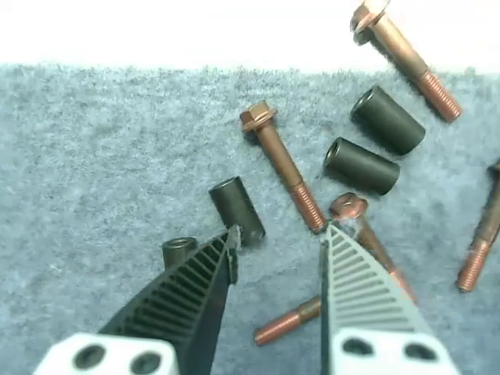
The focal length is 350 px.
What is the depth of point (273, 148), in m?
0.176
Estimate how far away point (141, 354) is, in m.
0.072
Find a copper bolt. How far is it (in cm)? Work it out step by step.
Location: (258, 117)
Opposite edges: (253, 105), (304, 220)
Size in pixels = sqrt((304 - 253)^2 + (220 - 105)^2) = 126 px
Real size: about 6.6 cm
Distance from the camera = focal length * real size / size in pixels = 350 * 6.6 / 126 = 18.3 cm
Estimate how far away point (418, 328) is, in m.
0.076
